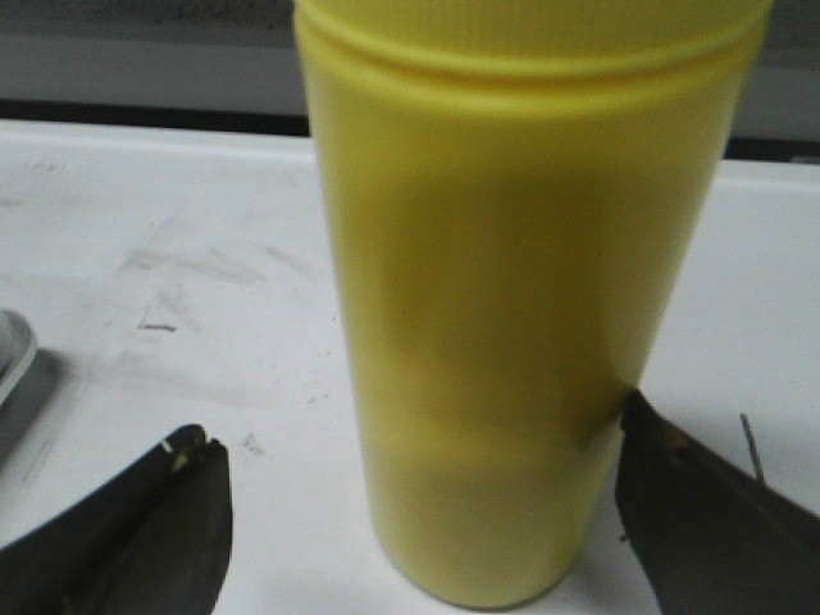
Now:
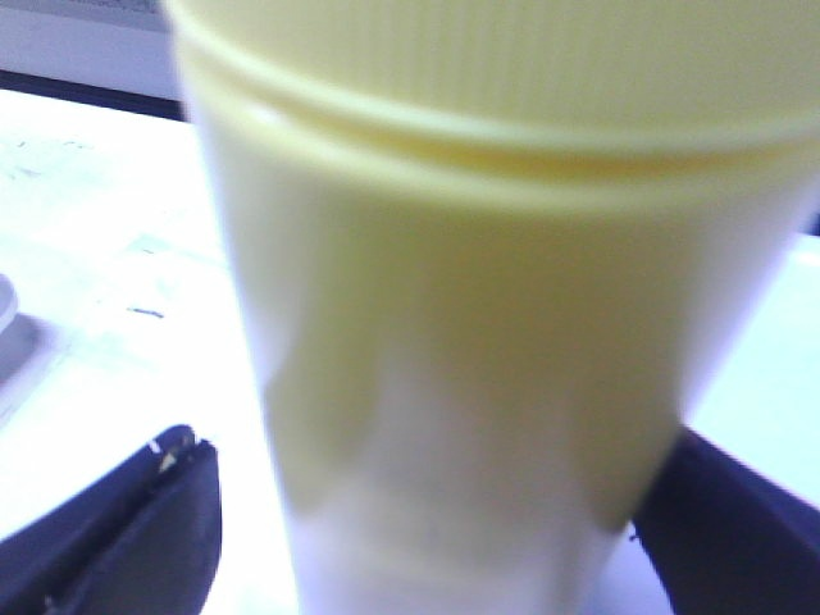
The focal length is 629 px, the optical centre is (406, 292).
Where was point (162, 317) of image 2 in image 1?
[174, 329]
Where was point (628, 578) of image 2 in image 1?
hidden
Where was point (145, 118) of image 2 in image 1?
[110, 129]
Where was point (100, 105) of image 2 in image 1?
[61, 122]
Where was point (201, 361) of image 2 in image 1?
[222, 368]
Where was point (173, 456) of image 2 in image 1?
on the gripper
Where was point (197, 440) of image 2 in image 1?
on the gripper
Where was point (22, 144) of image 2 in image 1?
out of view
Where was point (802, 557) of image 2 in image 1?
on the gripper
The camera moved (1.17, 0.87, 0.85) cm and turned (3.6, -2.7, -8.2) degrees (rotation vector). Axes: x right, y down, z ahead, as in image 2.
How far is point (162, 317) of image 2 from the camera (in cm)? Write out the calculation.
In image 1: (174, 329)
Lens distortion: small
With the camera's turn undone = (174, 329) rotated by (-3.6, 2.7, 8.2) degrees = (201, 337)
Disparity in x = 201 - 162 = 39 px
Pixels from centre = 201 - 406 = -205 px
Depth = (focal length * move right - pixels from centre * move ahead) / disparity = (629 * 1.17 - (-205) * 0.85) / 39 = (735.93 - (-174.25)) / 39 = 910.18 / 39 = 23.3 cm
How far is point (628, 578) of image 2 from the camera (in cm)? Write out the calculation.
In image 1: hidden, so can't triangulate
Estimated depth ~ 17.2 cm
